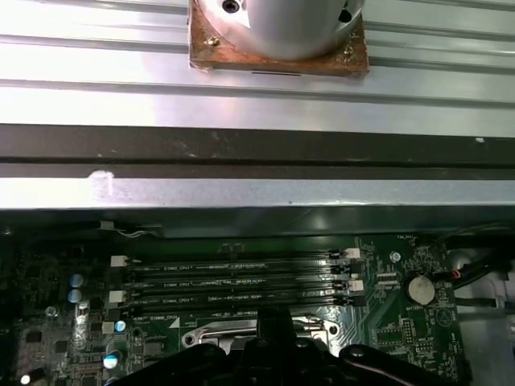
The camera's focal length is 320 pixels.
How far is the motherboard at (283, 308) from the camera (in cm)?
21.2
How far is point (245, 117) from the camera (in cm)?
26.5
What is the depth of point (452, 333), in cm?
22.5
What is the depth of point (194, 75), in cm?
26.5
